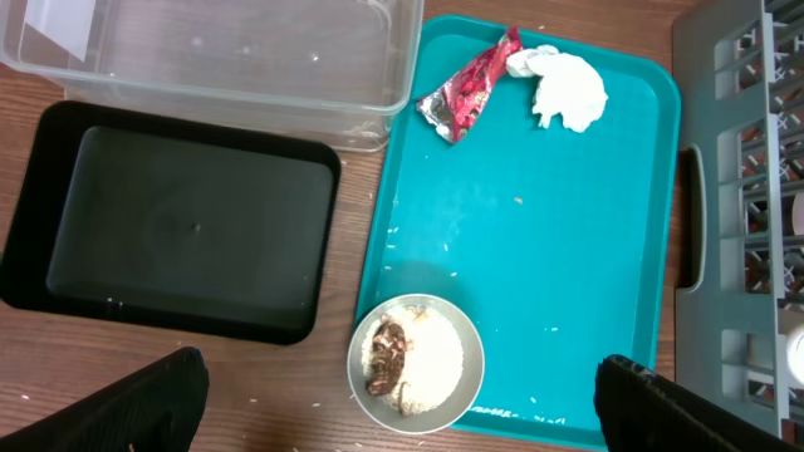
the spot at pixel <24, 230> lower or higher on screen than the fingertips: higher
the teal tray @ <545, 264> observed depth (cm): 42.1
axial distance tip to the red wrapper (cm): 34.4
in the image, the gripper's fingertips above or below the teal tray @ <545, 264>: below
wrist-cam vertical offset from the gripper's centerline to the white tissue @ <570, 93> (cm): up: 1.4
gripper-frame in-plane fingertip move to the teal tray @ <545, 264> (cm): right: 14.7, then down: 14.7
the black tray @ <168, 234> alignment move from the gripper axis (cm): left: 22.5, then down: 10.5
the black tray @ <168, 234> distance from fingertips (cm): 37.1
